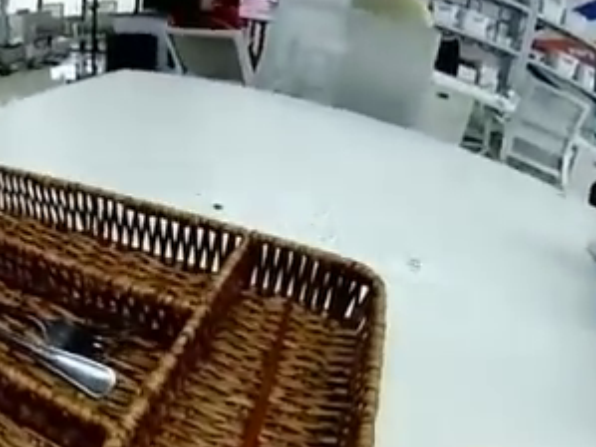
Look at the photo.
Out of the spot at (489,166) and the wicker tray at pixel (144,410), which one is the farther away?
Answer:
the spot at (489,166)
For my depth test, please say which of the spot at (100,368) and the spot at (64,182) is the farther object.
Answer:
the spot at (64,182)
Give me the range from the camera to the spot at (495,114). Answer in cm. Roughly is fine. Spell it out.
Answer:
two hundred eighty-six centimetres
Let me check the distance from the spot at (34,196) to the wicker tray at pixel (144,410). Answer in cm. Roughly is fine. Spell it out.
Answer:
twenty-four centimetres
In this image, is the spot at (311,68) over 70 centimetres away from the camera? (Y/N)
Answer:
Y
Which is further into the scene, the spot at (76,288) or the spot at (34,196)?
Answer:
the spot at (34,196)
